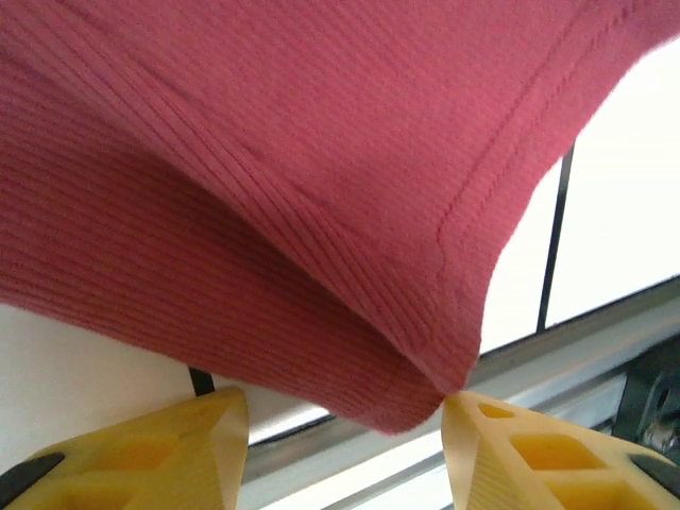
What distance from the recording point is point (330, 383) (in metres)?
0.09

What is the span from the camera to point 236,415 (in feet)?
0.28

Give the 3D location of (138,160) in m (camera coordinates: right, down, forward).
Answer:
(-0.031, -0.015, 0.065)

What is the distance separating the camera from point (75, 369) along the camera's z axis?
0.247 feet

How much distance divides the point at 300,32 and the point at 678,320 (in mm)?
187

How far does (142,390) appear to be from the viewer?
0.269ft

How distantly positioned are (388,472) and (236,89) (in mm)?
111

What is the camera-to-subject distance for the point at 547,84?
0.09m

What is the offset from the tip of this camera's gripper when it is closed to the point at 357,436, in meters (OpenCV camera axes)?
(0.004, 0.014, 0.018)

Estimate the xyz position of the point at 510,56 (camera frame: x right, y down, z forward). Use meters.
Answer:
(0.036, -0.042, 0.087)

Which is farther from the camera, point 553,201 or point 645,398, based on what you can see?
point 645,398

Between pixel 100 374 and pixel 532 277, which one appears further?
pixel 532 277

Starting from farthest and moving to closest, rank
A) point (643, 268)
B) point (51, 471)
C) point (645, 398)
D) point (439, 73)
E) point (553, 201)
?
point (645, 398) → point (643, 268) → point (553, 201) → point (439, 73) → point (51, 471)

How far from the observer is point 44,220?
0.06 meters

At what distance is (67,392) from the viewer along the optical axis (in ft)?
0.25

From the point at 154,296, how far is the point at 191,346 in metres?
0.01

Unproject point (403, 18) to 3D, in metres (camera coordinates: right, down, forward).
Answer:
(0.012, -0.042, 0.074)

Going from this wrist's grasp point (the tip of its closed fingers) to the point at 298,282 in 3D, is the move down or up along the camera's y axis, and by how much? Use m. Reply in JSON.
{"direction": "up", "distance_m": 0.029}

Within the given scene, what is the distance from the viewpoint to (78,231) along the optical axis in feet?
0.21

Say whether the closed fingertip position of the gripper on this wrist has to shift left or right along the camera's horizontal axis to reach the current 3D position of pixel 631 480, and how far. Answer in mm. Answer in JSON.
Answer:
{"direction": "right", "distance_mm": 40}

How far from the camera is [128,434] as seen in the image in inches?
2.79

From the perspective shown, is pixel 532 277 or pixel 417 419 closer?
pixel 417 419

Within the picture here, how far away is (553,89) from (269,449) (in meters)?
0.11

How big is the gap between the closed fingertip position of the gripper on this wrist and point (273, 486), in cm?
3.2

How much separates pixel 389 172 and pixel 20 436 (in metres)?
0.08

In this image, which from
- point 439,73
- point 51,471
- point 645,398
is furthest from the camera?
point 645,398
